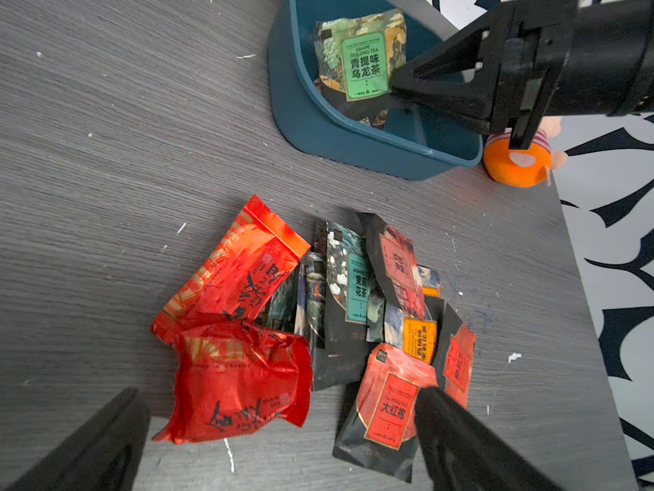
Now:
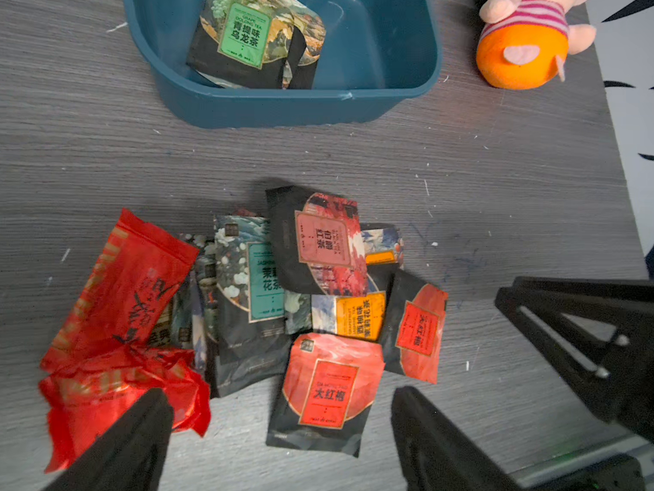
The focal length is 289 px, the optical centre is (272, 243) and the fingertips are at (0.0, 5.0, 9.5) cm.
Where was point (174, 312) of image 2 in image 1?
[271, 303]
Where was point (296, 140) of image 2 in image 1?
[365, 181]
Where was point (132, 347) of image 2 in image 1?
[244, 324]
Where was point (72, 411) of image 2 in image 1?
[200, 372]
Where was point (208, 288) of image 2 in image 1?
[315, 282]
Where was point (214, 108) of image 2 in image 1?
[332, 133]
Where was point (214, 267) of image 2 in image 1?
[322, 264]
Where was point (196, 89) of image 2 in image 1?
[332, 112]
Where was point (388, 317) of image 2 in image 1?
[439, 346]
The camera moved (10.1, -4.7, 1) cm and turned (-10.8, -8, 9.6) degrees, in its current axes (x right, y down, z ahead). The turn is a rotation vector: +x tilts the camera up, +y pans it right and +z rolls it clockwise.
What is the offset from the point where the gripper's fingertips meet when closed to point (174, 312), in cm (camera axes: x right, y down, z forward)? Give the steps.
Same point in image 1: (271, 303)
Lens distortion: small
Corrected for the turn = (271, 303) rotated by (10.8, 8, -9.6) degrees = (317, 244)
Disparity in x = 317 − 174 = 143 px
Pixels from centre = 317 − 272 = 45 px
Depth = (focal length × move right − pixels from centre × move ahead) ÷ disparity = (289 × 10.1 − 45 × 1) ÷ 143 = (2918.9 − 45) ÷ 143 = 2873.9 ÷ 143 = 20.1 cm
Right of the camera ≈ -6.9 cm
Down from the camera ≈ 4.5 cm
From the fingertips = (right, down, depth) − fingertips = (-6.9, 4.5, 20.1) − (0.0, 5.0, 9.5) = (-6.9, -0.5, 10.6) cm
Would the fingertips close on that exact spot? no
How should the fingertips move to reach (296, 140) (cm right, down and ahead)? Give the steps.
Same point in image 1: (365, 181)
Lens distortion: small
Corrected for the turn = (365, 181) rotated by (10.8, 8, -9.6) degrees = (402, 95)
Disparity in x = 402 − 296 = 106 px
Pixels from centre = 402 − 272 = 130 px
Depth = (focal length × move right − pixels from centre × move ahead) ÷ disparity = (289 × 10.1 − 130 × 1) ÷ 106 = (2918.9 − 130) ÷ 106 = 2788.9 ÷ 106 = 26.3 cm
Right of the camera ≈ 2.2 cm
Down from the camera ≈ -8.8 cm
From the fingertips = (right, down, depth) − fingertips = (2.2, -8.8, 26.3) − (0.0, 5.0, 9.5) = (2.2, -13.8, 16.8) cm
Would the fingertips close on that exact spot? no
